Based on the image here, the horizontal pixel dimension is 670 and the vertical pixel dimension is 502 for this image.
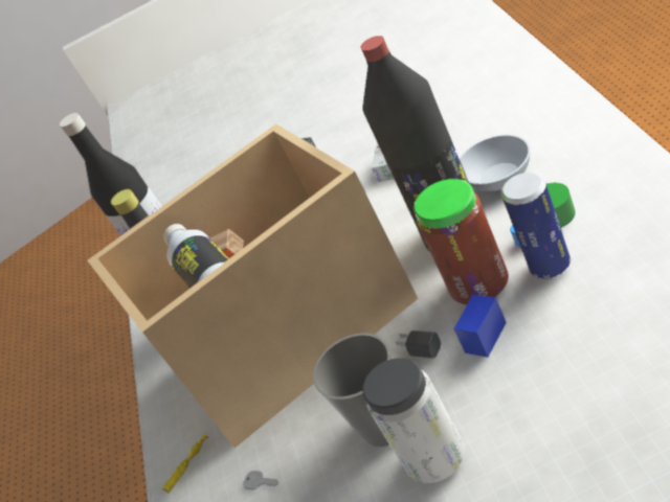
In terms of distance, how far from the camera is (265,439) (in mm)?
1111

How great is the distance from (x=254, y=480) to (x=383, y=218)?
44.8 cm

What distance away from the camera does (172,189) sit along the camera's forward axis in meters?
1.647

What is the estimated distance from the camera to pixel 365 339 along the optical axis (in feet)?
3.339

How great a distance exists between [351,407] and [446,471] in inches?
4.71

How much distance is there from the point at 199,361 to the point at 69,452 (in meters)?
1.556

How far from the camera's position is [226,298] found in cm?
102.9

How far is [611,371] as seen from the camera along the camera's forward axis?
0.978 meters

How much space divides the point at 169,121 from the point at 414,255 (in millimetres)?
798

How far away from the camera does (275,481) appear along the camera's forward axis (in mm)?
1052

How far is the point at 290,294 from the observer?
3.521 ft

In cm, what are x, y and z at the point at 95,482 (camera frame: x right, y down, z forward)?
(-60.4, 58.6, 231.5)

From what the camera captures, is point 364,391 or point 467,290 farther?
point 467,290

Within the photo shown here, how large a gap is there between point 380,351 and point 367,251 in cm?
14.5

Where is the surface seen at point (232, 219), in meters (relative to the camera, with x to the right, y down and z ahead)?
(-0.136, -0.043, 1.216)

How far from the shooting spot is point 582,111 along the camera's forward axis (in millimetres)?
1332

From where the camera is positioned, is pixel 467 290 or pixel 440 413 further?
pixel 467 290

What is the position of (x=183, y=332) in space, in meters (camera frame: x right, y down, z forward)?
(-0.168, 0.090, 1.017)

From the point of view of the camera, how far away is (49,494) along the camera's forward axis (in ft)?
7.716

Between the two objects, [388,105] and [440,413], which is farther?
[388,105]

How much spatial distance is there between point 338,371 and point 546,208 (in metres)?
0.304
